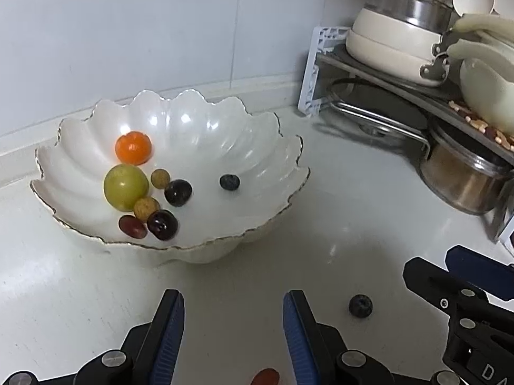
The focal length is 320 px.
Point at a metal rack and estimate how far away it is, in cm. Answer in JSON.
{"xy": [329, 51], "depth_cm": 46.7}
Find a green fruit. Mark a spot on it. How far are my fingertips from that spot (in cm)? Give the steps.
Where the fingertips would meet: pixel (232, 300), depth ≈ 13.1 cm
Green fruit: pixel (127, 184), depth ≈ 30.8 cm
Ahead = object depth − fingertip depth = 30.8 − 13.1 = 17.7 cm
Right of the fingertips ≈ -10.5 cm
Down from the fingertips ≈ -6.6 cm
Straight-line distance = √(ahead² + right² + down²) = √(17.7² + (-10.5)² + (-6.6)²) = 21.6 cm
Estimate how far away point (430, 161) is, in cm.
42.2
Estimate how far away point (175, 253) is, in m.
0.239
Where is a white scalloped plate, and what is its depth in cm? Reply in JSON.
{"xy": [203, 142], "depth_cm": 42.3}
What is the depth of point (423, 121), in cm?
48.9
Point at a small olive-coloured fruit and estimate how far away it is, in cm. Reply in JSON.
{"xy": [145, 206], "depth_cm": 30.6}
